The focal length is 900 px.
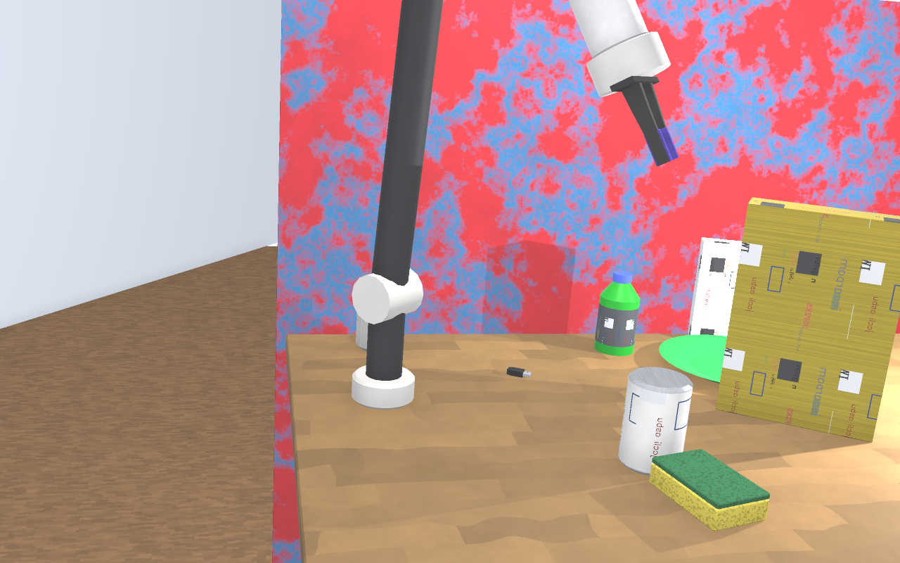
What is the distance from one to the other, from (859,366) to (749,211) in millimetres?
244

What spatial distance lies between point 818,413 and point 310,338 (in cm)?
74.6

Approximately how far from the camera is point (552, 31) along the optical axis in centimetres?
163.8

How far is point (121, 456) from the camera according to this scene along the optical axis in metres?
2.892

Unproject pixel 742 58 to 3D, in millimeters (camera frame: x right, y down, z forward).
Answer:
(558, -426, 1724)

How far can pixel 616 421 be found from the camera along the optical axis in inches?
46.95

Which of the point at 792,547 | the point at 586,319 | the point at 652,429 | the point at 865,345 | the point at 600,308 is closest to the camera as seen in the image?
the point at 792,547

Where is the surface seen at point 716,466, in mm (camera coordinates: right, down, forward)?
(299, 207, 1012)

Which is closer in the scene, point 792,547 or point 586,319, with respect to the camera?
point 792,547

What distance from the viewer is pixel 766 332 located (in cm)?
120.3

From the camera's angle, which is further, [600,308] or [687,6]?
[687,6]

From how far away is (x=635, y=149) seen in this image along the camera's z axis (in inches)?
68.22

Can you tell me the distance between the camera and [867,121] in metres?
1.814

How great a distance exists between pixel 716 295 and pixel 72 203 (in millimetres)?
3476

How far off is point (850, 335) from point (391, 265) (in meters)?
0.597

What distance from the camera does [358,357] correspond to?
1.356 metres

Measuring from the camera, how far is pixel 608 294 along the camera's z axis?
143.0 cm
